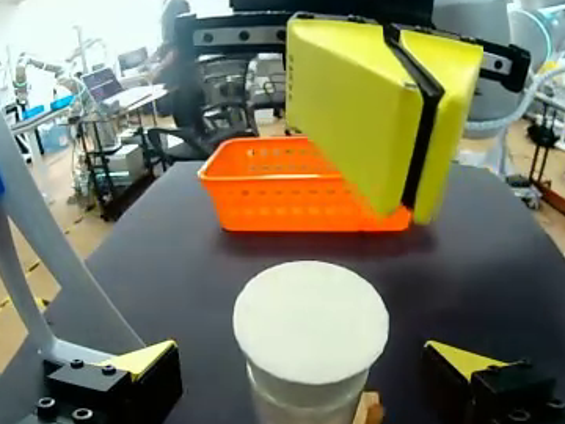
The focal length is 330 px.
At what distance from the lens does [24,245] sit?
74.12 inches

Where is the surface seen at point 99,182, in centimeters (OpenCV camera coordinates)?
(-136.3, -22.6, 221.5)

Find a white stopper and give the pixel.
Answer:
(313, 324)

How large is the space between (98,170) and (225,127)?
45.32 inches

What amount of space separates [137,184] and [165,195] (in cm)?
208.9

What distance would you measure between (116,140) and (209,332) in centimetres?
283.6

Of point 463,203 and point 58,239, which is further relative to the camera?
point 463,203

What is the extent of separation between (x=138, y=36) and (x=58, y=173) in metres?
3.150

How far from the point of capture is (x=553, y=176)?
2.306 m

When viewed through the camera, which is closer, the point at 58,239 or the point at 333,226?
the point at 58,239

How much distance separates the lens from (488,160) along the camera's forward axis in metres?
2.129

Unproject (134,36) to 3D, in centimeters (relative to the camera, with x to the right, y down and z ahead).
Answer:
(-261.0, -306.5, 483.1)

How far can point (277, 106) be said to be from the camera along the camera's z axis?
2446 millimetres

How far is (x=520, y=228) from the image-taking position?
420mm

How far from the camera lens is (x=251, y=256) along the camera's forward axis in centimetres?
41.5

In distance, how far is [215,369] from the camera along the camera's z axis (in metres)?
0.277

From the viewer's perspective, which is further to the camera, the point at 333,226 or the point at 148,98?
the point at 148,98

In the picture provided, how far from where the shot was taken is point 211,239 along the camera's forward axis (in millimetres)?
453
